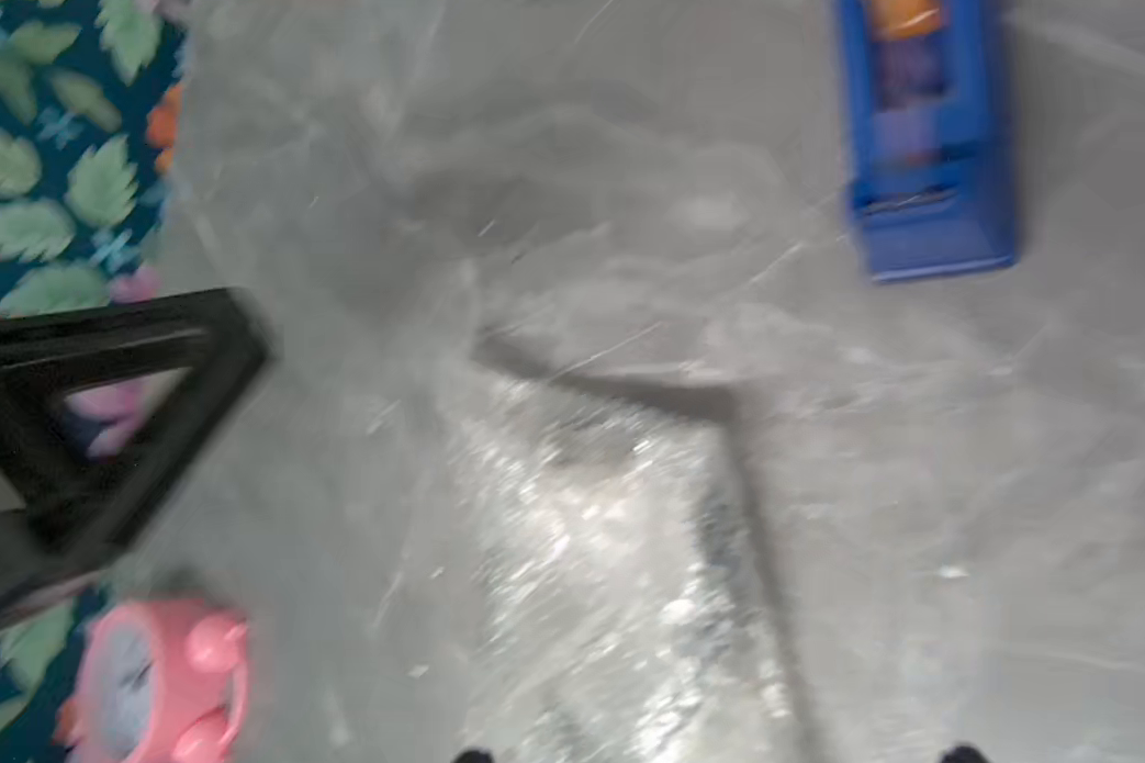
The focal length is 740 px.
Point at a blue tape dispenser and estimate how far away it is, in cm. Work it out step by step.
Location: (935, 209)
Edges: (842, 49), (997, 37)
Size in pixels = √((997 − 842)² + (49 − 37)²) = 155 px
Actual size ≈ 5.3 cm
Distance = focal length × actual size ÷ size in pixels = 740 × 5.3 ÷ 155 = 25.3 cm
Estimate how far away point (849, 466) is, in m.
0.313
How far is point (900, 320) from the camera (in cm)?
31.2
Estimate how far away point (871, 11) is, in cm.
26.9
